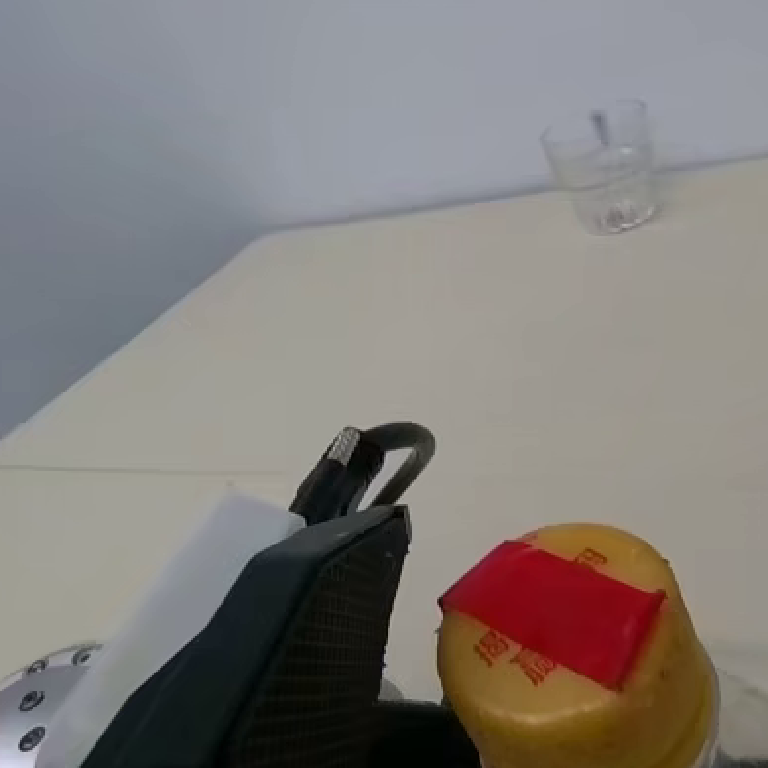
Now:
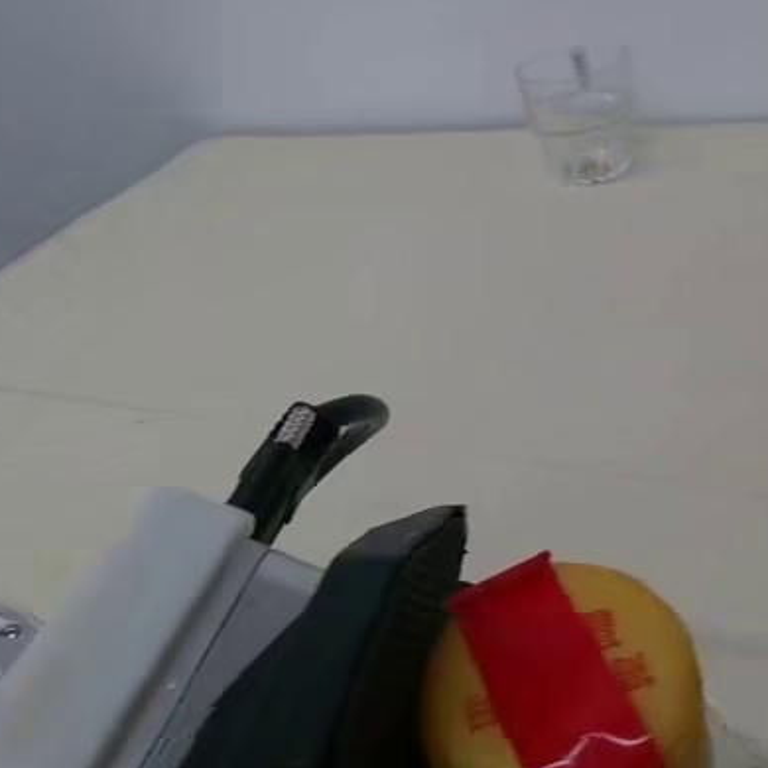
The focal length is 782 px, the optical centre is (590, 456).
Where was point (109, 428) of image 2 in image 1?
[189, 505]
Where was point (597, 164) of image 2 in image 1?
[624, 213]
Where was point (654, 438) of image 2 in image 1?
[700, 463]
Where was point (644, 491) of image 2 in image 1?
[694, 514]
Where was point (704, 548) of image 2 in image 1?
[757, 563]
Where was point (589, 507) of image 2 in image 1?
[642, 535]
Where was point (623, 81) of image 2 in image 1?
[642, 134]
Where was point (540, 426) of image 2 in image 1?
[589, 463]
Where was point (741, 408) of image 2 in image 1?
out of view
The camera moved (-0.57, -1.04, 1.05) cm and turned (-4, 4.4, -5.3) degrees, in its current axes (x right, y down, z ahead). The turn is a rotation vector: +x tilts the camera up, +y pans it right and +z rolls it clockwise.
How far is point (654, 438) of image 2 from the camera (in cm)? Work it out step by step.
Same point in image 1: (700, 463)
Lens distortion: small
With the camera's turn undone = (700, 463) rotated by (4, -4.4, 5.3) degrees = (641, 416)
Shift in y = 416 - 438 = -22 px
Pixels from centre = 416 - 456 = -40 px
Depth = (focal length * move down - pixels from centre * move ahead) / shift = (782 * (-1.04) - (-40) * 1.05) / (-22) = (-813.28 - (-42)) / (-22) = -771.28 / (-22) = 35.1 cm
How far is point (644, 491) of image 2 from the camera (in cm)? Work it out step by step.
Same point in image 1: (694, 514)
Lens distortion: small
With the camera's turn undone = (694, 514) rotated by (4, -4.4, 5.3) degrees = (630, 466)
Shift in y = 466 - 491 = -25 px
Pixels from centre = 466 - 456 = 10 px
Depth = (focal length * move down - pixels from centre * move ahead) / shift = (782 * (-1.04) - 10 * 1.05) / (-25) = (-813.28 - 10.5) / (-25) = -823.78 / (-25) = 33.0 cm
